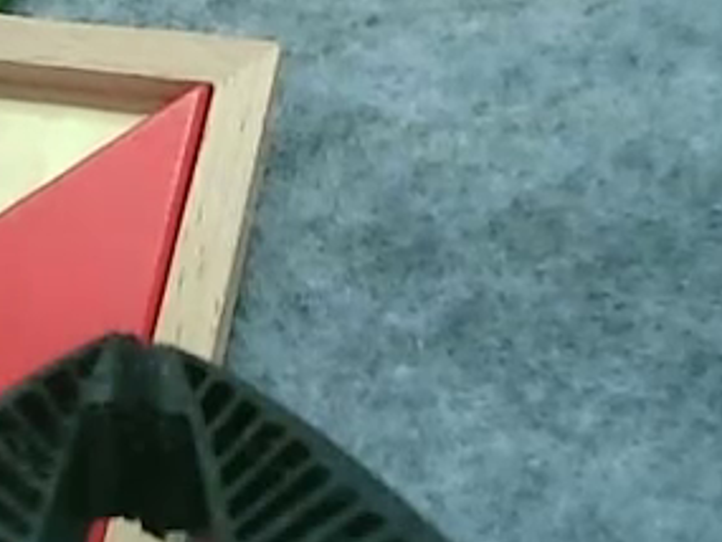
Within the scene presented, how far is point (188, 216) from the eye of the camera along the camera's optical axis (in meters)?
0.173

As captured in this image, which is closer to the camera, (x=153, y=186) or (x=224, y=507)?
(x=224, y=507)

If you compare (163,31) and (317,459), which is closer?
(317,459)

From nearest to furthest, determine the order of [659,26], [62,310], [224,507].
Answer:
[224,507] < [62,310] < [659,26]

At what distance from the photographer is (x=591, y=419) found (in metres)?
0.169

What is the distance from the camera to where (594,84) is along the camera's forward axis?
18.6 cm

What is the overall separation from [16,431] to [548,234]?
96 millimetres

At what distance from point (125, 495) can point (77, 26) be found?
9.8 cm

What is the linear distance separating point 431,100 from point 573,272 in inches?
1.41

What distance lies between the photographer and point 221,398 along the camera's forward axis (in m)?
0.115

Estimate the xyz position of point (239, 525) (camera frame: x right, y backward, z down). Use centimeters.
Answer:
(-1.0, -9.7, 2.1)

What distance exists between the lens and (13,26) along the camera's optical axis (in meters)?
0.186

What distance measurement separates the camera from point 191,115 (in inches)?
7.01

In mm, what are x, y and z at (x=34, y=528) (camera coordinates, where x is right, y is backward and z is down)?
(-27, -94, 21)

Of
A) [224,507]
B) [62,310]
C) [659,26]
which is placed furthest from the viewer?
[659,26]

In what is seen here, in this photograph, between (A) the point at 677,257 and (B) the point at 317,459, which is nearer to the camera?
(B) the point at 317,459

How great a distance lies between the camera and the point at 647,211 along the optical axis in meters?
0.178

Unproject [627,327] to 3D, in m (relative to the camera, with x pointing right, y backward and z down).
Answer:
(0.038, -0.173, 0.008)

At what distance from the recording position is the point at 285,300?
6.96 inches

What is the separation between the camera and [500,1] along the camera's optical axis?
0.637ft

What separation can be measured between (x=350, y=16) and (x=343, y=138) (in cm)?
2.4

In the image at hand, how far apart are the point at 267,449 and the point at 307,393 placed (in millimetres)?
65

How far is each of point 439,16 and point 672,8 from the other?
37mm
